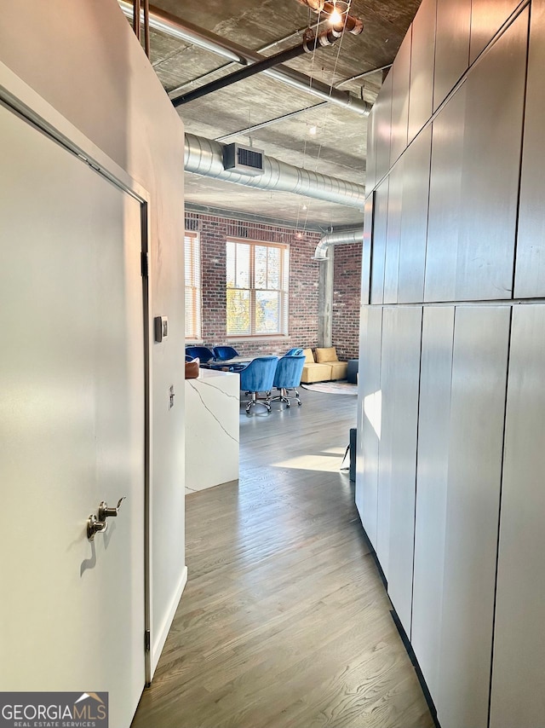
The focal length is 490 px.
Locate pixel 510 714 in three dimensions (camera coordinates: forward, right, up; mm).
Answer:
(1341, 654, -964)

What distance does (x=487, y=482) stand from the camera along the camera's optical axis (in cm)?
153

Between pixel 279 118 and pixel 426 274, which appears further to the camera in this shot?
pixel 279 118

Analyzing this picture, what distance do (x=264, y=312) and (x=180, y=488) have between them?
8224 mm

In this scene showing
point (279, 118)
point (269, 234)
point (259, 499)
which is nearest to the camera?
point (259, 499)

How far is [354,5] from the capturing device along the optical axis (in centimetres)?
316

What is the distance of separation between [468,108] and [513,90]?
0.37 m

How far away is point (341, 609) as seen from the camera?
2.79 meters

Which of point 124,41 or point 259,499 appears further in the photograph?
point 259,499

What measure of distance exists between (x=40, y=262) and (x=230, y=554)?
2.75 metres

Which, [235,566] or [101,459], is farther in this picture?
[235,566]

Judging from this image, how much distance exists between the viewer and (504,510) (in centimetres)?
141

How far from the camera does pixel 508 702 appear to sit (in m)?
1.35

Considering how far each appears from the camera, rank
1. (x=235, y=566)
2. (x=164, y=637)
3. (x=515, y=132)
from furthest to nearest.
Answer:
1. (x=235, y=566)
2. (x=164, y=637)
3. (x=515, y=132)

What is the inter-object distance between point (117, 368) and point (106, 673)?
1040 mm

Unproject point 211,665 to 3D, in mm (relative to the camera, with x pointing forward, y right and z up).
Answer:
(2334, -291, -1441)

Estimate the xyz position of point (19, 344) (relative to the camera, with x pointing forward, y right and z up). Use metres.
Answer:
(1.05, -0.55, 0.04)

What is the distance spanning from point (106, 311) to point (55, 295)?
1.26 ft

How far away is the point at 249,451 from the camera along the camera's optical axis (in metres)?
5.83

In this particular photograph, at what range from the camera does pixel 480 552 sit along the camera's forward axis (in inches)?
61.9

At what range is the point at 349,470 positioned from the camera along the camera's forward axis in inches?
198

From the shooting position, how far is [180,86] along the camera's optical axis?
449 centimetres

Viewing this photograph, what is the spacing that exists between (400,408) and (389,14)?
2.65 meters
